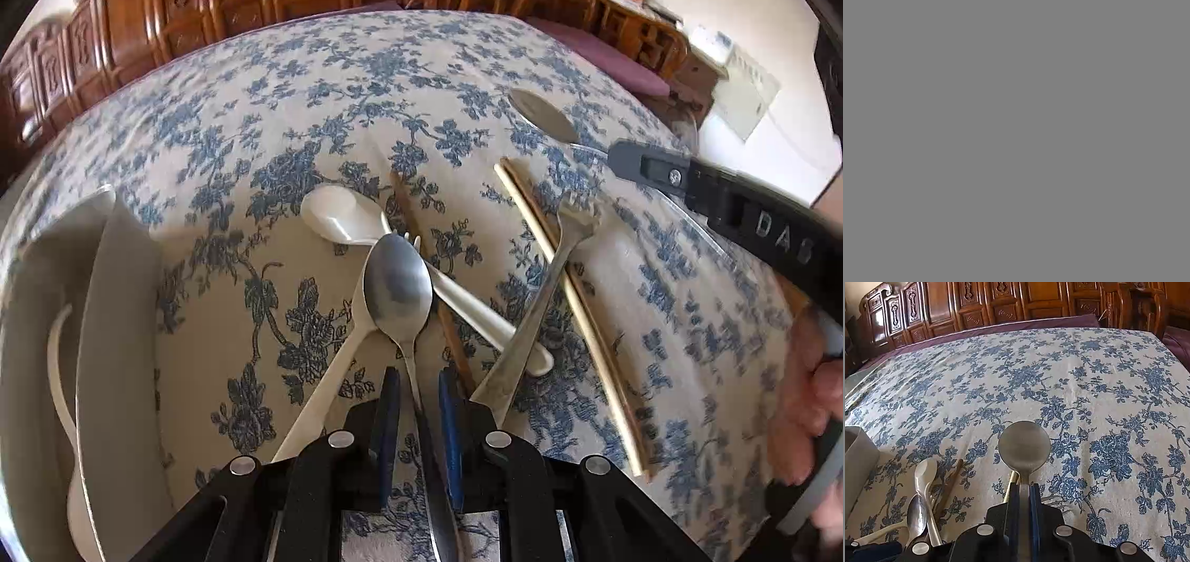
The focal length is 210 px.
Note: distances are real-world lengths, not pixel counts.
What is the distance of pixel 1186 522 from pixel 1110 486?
0.087 m

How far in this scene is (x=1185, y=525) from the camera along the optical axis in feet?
0.395

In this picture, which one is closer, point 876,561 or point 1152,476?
point 876,561

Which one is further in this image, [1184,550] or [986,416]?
[986,416]

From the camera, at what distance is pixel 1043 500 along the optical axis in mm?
177

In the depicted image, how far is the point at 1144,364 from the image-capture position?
1.093 ft

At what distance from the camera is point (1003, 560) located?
0.206 feet

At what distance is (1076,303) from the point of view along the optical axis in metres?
0.998

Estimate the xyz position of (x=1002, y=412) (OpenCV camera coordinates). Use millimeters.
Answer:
(-21, -13, 285)

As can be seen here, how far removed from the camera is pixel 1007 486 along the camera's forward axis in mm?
195

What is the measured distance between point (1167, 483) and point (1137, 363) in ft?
0.860

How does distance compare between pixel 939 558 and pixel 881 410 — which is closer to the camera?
pixel 939 558

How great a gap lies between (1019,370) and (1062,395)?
11.6cm

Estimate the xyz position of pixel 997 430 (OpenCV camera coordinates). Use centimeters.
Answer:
(-2.4, 1.1, 26.0)

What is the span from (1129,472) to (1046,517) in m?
0.133

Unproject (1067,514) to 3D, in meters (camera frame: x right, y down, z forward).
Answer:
(0.043, 0.079, 0.162)

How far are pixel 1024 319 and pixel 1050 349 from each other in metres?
0.834

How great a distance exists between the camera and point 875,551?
123mm

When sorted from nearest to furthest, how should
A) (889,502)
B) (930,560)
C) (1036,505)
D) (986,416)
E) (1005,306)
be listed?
(930,560) < (1036,505) < (889,502) < (986,416) < (1005,306)

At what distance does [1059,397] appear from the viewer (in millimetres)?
291

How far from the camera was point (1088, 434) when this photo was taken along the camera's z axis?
0.743 feet

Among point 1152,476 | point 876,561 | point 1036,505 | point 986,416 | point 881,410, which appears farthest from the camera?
point 881,410
